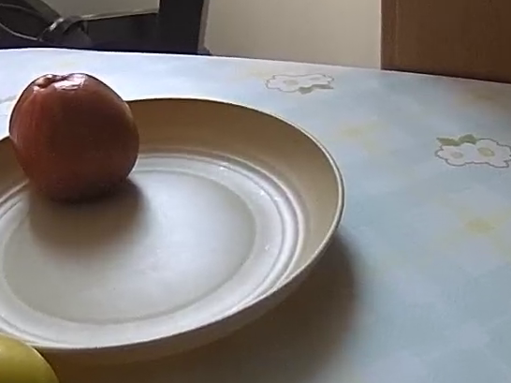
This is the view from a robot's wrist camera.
- Which side edge, right or left, would the apple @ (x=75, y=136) leave the frame through if it took the longest horizontal path out?
= right
- If a spotlight crossed the photo starting at the left edge, would it light the apple before or after lighting the centre?
= before
